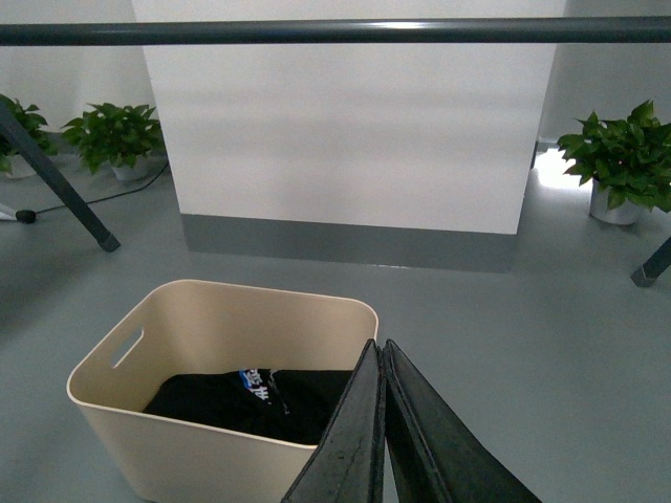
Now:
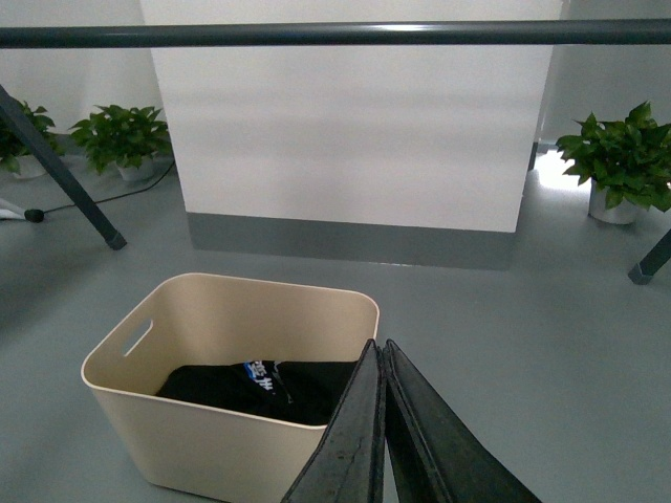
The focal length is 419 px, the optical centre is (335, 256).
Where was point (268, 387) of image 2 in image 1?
[264, 396]
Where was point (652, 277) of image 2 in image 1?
[655, 279]
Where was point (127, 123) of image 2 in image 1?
[120, 121]
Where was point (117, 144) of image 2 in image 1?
[111, 143]
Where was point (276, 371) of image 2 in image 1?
[272, 380]
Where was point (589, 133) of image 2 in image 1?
[591, 132]
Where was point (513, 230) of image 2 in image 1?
[514, 231]
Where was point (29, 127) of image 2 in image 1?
[18, 127]
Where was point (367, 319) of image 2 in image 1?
[365, 326]
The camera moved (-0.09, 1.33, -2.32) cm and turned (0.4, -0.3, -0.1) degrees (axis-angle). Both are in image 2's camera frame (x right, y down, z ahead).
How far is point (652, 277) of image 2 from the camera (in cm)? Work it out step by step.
Match in image 1: (655, 279)
Lens distortion: small
Corrected for the turn = (655, 279) rotated by (-0.4, 0.3, 0.1) degrees = (659, 283)
Shift in x = 659 - 652 = 7 px, too small to triangulate
Estimated depth: about 109.0 cm
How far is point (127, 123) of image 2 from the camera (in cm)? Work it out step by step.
Match in image 1: (120, 121)
Lens distortion: small
Corrected for the turn = (120, 121) rotated by (-0.4, 0.3, 0.1) degrees = (123, 124)
Shift in x = 123 - 127 = -4 px, too small to triangulate
Estimated depth: about 153.7 cm
